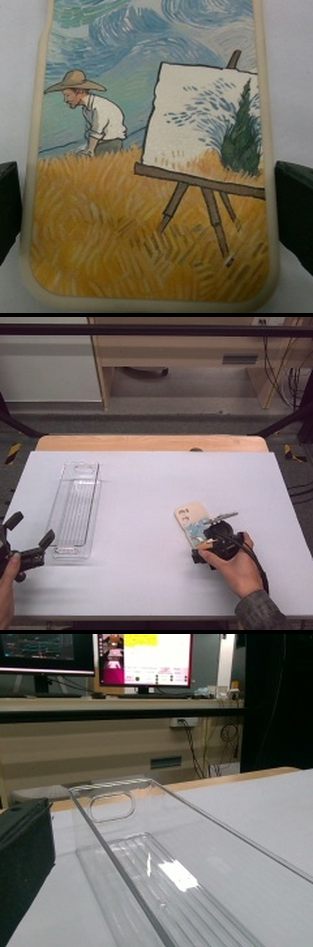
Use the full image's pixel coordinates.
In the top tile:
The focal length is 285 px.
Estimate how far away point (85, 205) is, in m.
0.090
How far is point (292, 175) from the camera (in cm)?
7.7
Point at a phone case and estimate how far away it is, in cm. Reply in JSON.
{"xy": [149, 98], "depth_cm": 9.6}
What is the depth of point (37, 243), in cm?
8.3
